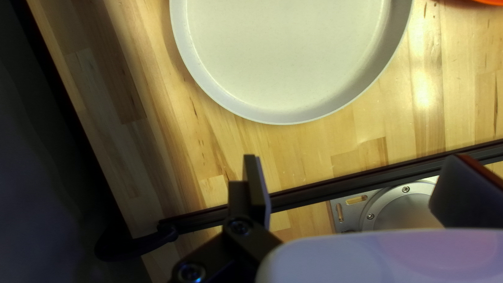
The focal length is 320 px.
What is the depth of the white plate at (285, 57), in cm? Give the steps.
Real size: about 22.5 cm
Edge pixels: (184, 62), (388, 62)
Size in pixels = 388 - 184 = 204 px
Distance from the camera = focal length * real size / size in pixels = 320 * 22.5 / 204 = 35.3 cm
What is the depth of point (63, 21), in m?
0.359
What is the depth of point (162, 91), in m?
0.384
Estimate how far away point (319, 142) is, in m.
0.399
